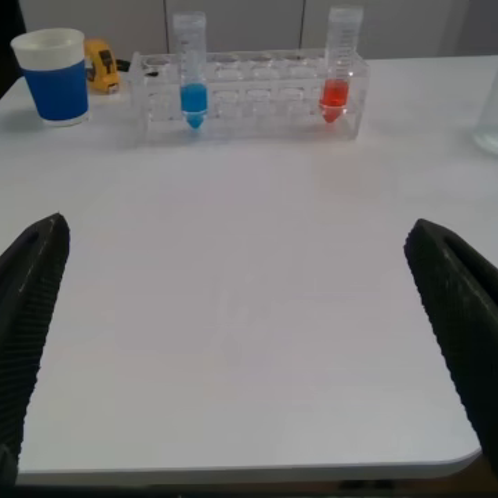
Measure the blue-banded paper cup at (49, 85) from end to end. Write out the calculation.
Actual span ≈ 10.5 cm
Edges: (47, 30), (52, 124)
Span in pixels = √((52 - 47)² + (124 - 30)²) = 94 px
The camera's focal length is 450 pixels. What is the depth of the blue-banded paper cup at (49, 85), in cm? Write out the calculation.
Distance = focal length · actual span / span in pixels = 450 · 10.5 / 94 = 50.3 cm
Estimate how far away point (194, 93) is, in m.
0.446
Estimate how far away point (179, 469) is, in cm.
21.5
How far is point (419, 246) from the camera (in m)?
0.109
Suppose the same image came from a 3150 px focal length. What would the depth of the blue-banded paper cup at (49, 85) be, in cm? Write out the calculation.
Distance = focal length · actual span / span in pixels = 3150 · 10.5 / 94 = 351.9 cm
